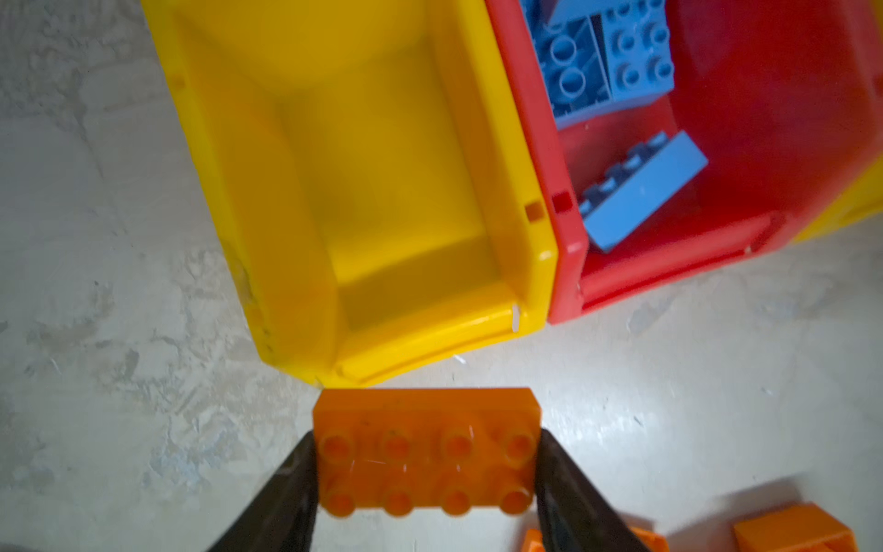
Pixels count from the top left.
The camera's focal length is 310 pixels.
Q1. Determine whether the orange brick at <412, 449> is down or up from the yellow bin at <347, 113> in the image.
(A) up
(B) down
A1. B

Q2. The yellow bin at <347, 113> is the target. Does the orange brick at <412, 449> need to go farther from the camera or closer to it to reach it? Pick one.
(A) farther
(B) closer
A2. A

